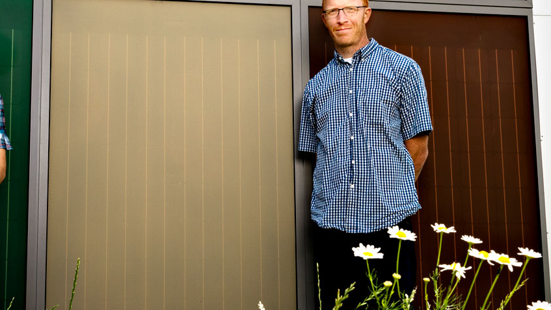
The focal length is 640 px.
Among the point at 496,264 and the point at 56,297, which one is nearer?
the point at 56,297

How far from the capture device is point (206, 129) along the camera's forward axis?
3.03m

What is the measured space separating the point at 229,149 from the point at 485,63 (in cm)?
139

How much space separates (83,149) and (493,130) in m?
2.01

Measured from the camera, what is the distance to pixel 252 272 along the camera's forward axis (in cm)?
296

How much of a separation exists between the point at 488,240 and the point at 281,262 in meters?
1.04

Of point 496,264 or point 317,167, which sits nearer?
point 317,167

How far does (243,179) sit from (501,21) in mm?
1591

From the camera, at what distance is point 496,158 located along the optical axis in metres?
3.30

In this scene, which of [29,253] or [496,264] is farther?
[496,264]

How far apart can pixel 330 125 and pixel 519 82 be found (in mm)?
1210

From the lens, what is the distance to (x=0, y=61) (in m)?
2.85

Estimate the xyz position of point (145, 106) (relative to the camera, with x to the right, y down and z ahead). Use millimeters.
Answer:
(-612, -227, 2985)

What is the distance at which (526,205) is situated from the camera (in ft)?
10.8

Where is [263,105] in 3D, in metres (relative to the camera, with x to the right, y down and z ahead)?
(-0.06, -0.23, 3.10)

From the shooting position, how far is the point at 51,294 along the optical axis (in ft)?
9.02

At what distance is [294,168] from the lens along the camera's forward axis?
3069 mm

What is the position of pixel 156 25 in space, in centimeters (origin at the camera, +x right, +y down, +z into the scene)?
(-57, -62, 306)

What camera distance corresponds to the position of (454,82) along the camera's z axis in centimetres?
332

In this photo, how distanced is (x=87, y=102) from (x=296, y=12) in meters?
1.10

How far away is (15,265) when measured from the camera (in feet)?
8.99
